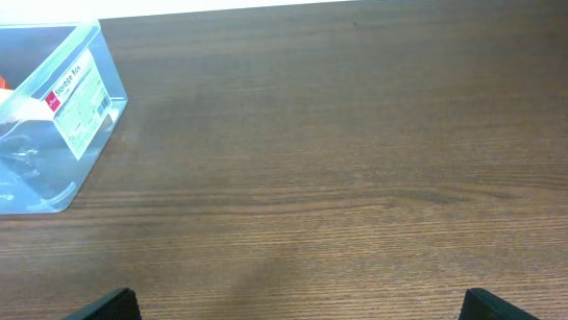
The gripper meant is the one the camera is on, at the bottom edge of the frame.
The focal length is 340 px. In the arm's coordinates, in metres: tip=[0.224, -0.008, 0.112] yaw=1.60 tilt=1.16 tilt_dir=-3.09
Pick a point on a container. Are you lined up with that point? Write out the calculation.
Container: at (33, 150)
Going straight down, the gripper lands: below the picture
Offset right in the picture ≈ -0.192 m
Offset up in the picture ≈ 0.137 m
Picture right, in the arm's axes = (cos(yaw), sin(yaw)) = (cos(1.60), sin(1.60)) = (-0.029, 1.000)
Picture up, in the arm's axes = (-sin(yaw), cos(yaw)) = (-1.000, -0.029)
Move = offset right * picture right + offset up * picture up = -0.192 * (-0.029, 1.000) + 0.137 * (-1.000, -0.029) = (-0.131, -0.196) m
New position = tip + move = (0.224, -0.008) + (-0.131, -0.196) = (0.093, -0.204) m
Distance to move = sqrt((-0.131)^2 + (-0.196)^2) = 0.236 m
Lined up (within 0.02 m)? 0.236 >= 0.02, so no
